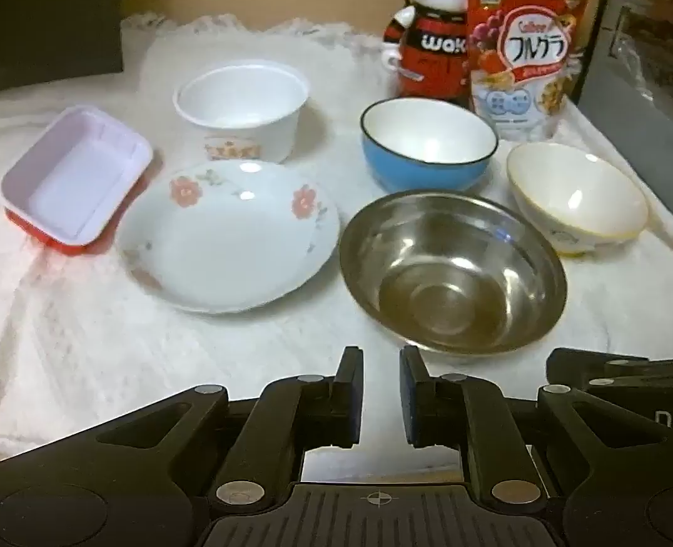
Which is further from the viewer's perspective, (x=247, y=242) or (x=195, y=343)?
(x=247, y=242)

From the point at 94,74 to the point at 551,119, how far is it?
0.611m

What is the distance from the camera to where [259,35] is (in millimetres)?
589

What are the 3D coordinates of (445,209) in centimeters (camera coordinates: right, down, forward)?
(9.3, -5.5, 39.5)

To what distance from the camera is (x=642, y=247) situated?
0.423 metres

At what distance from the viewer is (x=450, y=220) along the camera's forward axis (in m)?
0.396

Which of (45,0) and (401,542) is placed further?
(45,0)

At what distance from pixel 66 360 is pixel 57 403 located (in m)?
0.038

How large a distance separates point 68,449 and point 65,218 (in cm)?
41.8

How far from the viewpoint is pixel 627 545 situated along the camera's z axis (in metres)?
0.042

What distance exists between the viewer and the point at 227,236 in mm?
419

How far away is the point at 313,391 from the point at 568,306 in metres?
0.347

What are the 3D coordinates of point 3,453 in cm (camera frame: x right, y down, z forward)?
(-24.1, 13.2, 25.5)

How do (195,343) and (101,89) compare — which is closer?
(195,343)

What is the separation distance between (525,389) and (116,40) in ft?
1.897

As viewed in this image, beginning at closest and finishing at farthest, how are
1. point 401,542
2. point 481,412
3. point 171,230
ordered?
point 401,542 → point 481,412 → point 171,230

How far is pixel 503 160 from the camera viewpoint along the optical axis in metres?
0.541

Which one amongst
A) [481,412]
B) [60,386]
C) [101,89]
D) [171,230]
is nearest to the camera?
[481,412]

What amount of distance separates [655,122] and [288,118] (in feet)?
1.411

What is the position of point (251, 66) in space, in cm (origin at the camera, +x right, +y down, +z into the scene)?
(-10.5, -24.4, 51.7)

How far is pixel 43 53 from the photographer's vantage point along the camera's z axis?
47.2 cm

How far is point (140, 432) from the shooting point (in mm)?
75

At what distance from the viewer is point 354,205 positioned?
1.550 ft
